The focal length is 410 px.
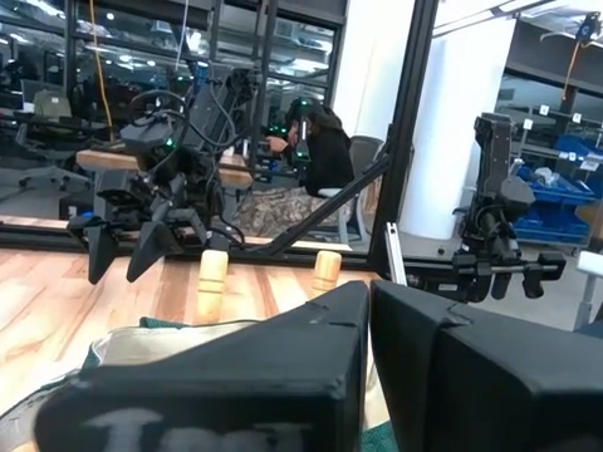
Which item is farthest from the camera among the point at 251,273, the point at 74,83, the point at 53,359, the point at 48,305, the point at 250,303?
the point at 74,83

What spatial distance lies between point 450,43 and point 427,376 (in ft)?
15.81

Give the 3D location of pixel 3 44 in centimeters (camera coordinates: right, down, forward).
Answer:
(-267.9, -163.6, 385.8)

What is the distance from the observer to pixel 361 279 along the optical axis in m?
0.81

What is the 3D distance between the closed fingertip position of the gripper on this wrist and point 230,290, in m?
0.58

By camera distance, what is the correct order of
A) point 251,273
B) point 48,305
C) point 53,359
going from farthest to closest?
1. point 251,273
2. point 48,305
3. point 53,359

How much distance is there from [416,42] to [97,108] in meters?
4.07

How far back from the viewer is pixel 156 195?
611 millimetres

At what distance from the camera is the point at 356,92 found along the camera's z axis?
4446mm

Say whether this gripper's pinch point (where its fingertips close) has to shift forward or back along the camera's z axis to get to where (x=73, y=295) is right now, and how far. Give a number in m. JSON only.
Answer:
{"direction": "forward", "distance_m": 0.467}

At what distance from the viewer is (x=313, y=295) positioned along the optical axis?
69.6 cm

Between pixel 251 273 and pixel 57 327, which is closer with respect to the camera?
pixel 57 327

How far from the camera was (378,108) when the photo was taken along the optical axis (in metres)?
4.39

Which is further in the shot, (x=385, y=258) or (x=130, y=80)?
(x=130, y=80)

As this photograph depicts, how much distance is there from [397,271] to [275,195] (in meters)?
1.90

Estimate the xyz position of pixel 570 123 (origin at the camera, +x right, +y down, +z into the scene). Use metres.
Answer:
(3.108, -1.183, 4.444)

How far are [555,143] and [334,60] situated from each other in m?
2.71

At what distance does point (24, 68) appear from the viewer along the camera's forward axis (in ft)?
12.82

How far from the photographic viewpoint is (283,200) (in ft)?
8.37

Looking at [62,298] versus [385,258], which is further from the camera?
[385,258]

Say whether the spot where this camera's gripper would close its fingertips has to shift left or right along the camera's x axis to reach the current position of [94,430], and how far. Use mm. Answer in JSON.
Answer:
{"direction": "left", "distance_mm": 36}

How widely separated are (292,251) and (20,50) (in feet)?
14.08

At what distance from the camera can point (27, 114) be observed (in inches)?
155.62

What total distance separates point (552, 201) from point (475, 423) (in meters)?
5.25

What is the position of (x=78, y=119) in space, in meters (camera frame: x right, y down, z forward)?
(-2.114, -1.010, 4.023)

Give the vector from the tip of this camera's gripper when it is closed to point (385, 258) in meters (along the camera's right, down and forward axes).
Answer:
(0.157, 0.047, 0.730)

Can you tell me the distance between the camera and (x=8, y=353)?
43.3 centimetres
